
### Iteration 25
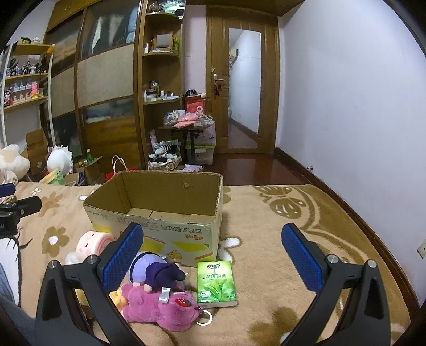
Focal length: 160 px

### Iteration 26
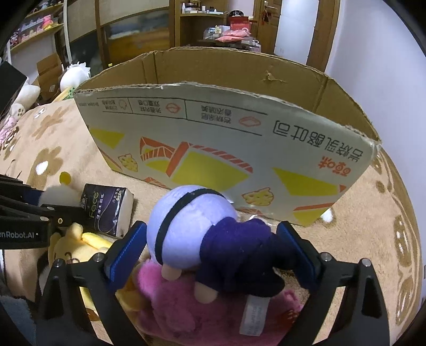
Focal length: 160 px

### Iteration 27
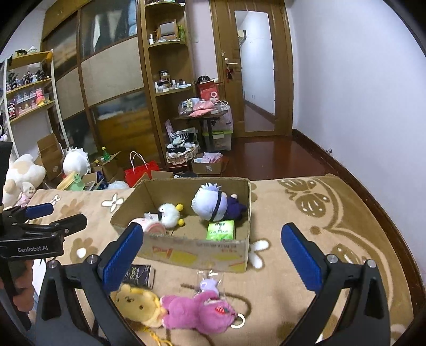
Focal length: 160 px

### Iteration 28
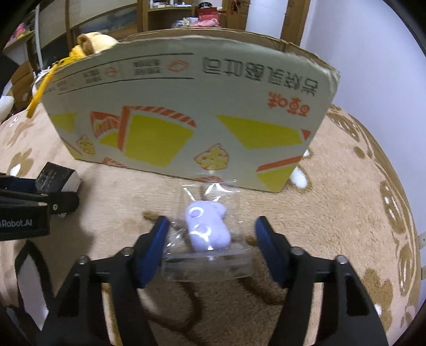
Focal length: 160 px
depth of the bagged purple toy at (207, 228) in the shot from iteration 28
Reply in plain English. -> The distance from the camera to the bagged purple toy at (207, 228) in the shot from iteration 28 comes out to 103 millimetres.
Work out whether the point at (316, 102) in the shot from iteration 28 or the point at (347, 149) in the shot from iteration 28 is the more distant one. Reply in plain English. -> Ranking the point at (316, 102) in the shot from iteration 28 and the point at (347, 149) in the shot from iteration 28 by depth, the farther comes out as the point at (347, 149) in the shot from iteration 28.
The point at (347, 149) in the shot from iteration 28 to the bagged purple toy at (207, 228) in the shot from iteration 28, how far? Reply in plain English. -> Straight-line distance, the point at (347, 149) in the shot from iteration 28 to the bagged purple toy at (207, 228) in the shot from iteration 28: 224 millimetres.
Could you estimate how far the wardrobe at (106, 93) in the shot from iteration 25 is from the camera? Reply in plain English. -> The distance between the lens and the wardrobe at (106, 93) in the shot from iteration 25 is 1068 millimetres.
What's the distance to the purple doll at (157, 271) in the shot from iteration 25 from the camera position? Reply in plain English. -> The purple doll at (157, 271) in the shot from iteration 25 lies at roughly 178 millimetres from the camera.
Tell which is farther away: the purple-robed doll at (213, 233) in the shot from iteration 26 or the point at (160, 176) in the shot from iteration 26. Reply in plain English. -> Of the purple-robed doll at (213, 233) in the shot from iteration 26 and the point at (160, 176) in the shot from iteration 26, the one with the larger depth is the point at (160, 176) in the shot from iteration 26.
